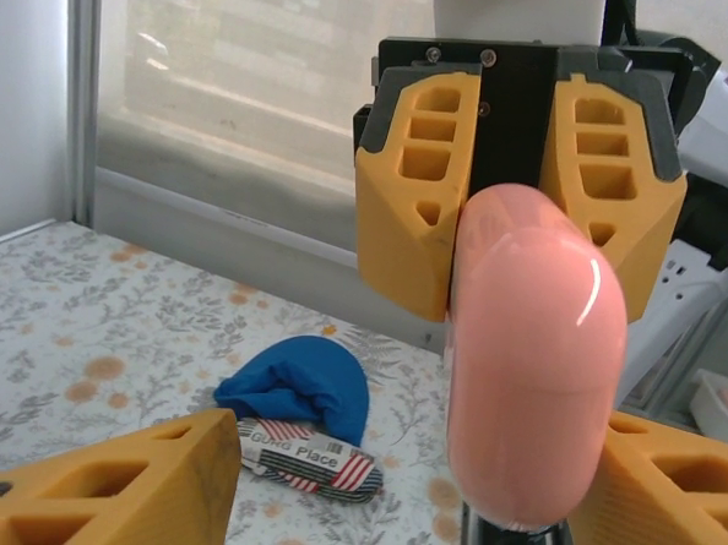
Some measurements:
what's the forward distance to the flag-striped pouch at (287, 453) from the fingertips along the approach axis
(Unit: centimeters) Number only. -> 26.7
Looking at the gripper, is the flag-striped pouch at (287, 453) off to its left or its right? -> left
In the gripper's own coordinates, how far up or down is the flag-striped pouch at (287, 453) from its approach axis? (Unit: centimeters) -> down 30.6
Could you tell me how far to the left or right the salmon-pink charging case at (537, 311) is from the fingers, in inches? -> right 0.6
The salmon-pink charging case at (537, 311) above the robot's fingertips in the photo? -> yes
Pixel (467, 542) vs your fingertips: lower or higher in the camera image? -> lower
